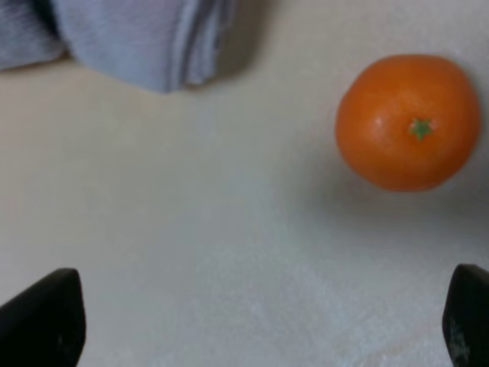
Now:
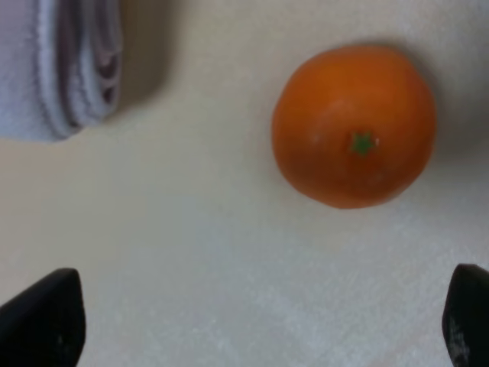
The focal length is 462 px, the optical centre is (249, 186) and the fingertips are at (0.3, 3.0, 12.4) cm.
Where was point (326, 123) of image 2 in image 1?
[394, 108]
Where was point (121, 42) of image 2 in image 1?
[232, 20]
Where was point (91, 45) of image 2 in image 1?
[216, 14]
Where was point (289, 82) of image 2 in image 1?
[361, 75]
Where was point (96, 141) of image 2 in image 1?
[187, 101]
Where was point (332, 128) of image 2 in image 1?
[398, 113]
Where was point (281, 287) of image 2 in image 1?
[316, 264]
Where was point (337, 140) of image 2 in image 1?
[400, 123]
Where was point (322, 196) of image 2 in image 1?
[377, 173]
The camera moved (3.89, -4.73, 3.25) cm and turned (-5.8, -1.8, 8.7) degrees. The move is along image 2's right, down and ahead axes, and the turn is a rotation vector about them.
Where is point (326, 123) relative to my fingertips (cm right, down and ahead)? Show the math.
Match in image 1: (394, 108)
Lens distortion: small
Corrected for the turn = (394, 108) rotated by (5.8, 1.8, -8.7) degrees = (396, 35)
Parallax in y = 35 - 123 = -88 px
Pixels from centre = 35 - 186 = -151 px
Depth = (focal length * move down - pixels from centre * move ahead) / parallax = (462 * (-4.73) - (-151) * 3.25) / (-88) = (-2185.26 - (-490.75)) / (-88) = -1694.51 / (-88) = 19.3 cm
Right of the camera = (x - centre x) * depth / focal length = (326 - 249) * 19.3 / 462 = 3.2 cm
Down from the camera = (y - centre y) * depth / focal length = (123 - 186) * 19.3 / 462 = -2.6 cm
From the fingertips = (right, down, depth) - fingertips = (3.2, -2.6, 19.3) - (0.3, 3.0, 12.4) = (2.9, -5.6, 6.9) cm
If I closed now, would that point be between the fingertips? no
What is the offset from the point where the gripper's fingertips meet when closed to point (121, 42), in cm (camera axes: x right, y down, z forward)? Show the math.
Match in image 1: (232, 20)
Lens distortion: small
Corrected for the turn = (232, 20) rotated by (5.8, 1.8, -8.7) degrees = (216, -31)
Parallax in x = 216 - 121 = 95 px
Pixels from centre = 216 - 249 = -33 px
Depth = (focal length * move right - pixels from centre * move ahead) / parallax = (462 * 3.89 - (-33) * 3.25) / 95 = (1797.18 - (-107.25)) / 95 = 1904.43 / 95 = 20.0 cm
Right of the camera = (x - centre x) * depth / focal length = (121 - 249) * 20.0 / 462 = -5.5 cm
Down from the camera = (y - centre y) * depth / focal length = (42 - 186) * 20.0 / 462 = -6.2 cm
From the fingertips = (right, down, depth) - fingertips = (-5.5, -6.2, 20.0) - (0.3, 3.0, 12.4) = (-5.8, -9.2, 7.6) cm
If I closed now, would that point be between the fingertips? no
